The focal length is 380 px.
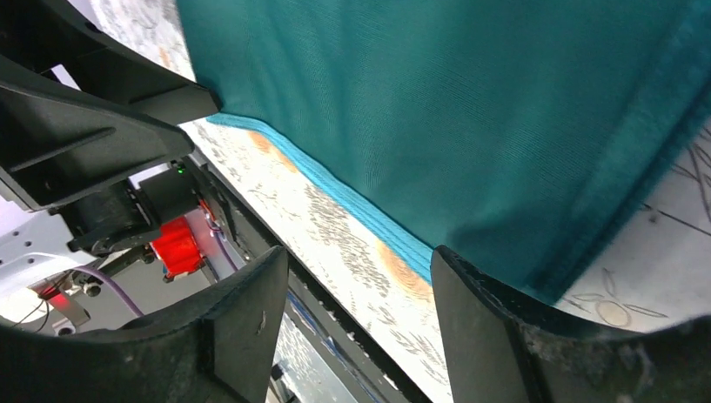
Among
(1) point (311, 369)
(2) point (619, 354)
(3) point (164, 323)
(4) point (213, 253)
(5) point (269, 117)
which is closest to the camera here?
(2) point (619, 354)

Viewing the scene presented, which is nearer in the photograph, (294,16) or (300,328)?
(294,16)

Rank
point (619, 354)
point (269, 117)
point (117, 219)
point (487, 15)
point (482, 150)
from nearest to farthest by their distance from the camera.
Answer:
point (619, 354) → point (487, 15) → point (482, 150) → point (269, 117) → point (117, 219)

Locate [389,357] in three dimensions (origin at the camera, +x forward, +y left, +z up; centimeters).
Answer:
(28.1, -2.5, -11.7)

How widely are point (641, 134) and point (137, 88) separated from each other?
247mm

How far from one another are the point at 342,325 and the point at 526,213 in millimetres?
240

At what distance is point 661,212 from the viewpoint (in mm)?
86

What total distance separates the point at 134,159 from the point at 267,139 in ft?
0.285

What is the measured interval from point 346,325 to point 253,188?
14.5 cm

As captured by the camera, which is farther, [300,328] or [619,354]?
[300,328]

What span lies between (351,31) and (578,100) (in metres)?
0.084

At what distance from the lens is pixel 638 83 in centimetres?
7.7

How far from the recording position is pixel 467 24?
0.101 m

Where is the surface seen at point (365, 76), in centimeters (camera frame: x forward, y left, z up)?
(14.5, -0.4, 4.8)

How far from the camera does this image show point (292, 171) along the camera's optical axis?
0.815 feet

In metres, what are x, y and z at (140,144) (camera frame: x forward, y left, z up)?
(0.186, 0.106, 0.028)

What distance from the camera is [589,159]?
93mm

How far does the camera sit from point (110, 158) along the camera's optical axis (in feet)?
0.618

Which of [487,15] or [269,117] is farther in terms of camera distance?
[269,117]

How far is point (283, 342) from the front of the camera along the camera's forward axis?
0.603m

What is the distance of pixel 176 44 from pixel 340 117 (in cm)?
22.4

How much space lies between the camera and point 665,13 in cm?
6.9

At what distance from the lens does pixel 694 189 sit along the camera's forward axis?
0.261 feet
